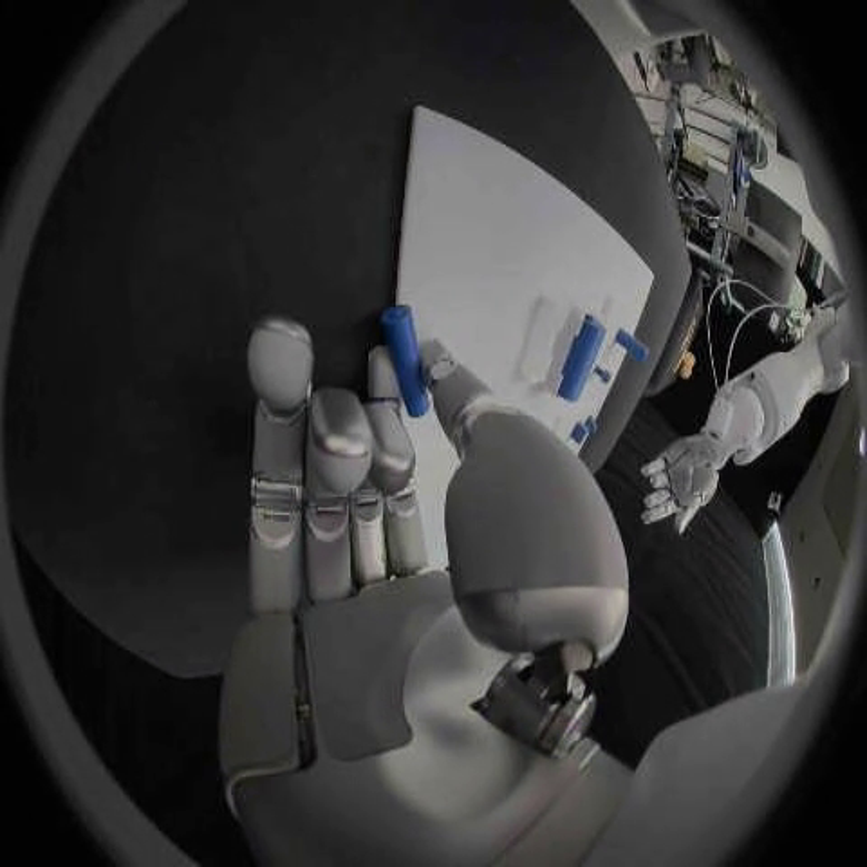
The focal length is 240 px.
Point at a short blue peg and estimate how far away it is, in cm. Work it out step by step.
Position in the image: (403, 358)
Opposite edges: (393, 306), (416, 417)
Span in pixels = sqrt((416 - 393)^2 + (417 - 306)^2) = 113 px
Real span ≈ 5.8 cm
Depth = focal length * real span / span in pixels = 240 * 5.8 / 113 = 12.3 cm
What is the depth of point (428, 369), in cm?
12.6
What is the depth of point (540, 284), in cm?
14.8
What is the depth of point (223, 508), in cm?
12.5
